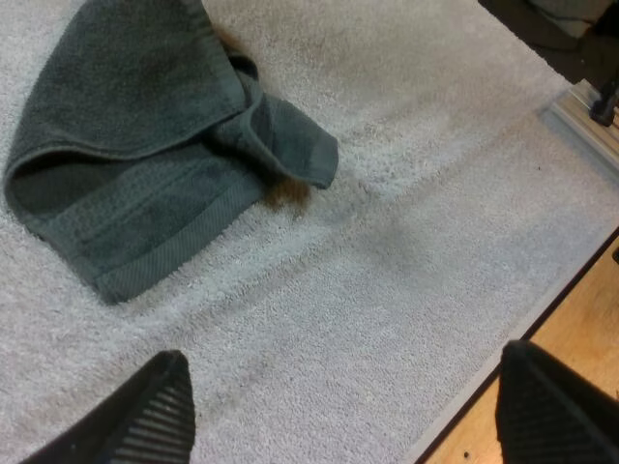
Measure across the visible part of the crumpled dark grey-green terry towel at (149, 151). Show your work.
Actual size: about 15.8 cm
Opposite edges: (52, 52), (225, 228)
Size in pixels = sqrt((225 - 52)^2 + (228 - 52)^2) = 247 px
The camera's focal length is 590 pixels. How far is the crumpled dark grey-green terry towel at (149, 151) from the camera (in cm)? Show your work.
Depth = focal length * actual size / size in pixels = 590 * 15.8 / 247 = 37.7 cm
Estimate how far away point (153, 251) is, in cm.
36.1
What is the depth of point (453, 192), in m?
0.482
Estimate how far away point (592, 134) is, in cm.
56.4
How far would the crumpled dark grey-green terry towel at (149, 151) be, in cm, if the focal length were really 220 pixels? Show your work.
Depth = focal length * actual size / size in pixels = 220 * 15.8 / 247 = 14.1 cm
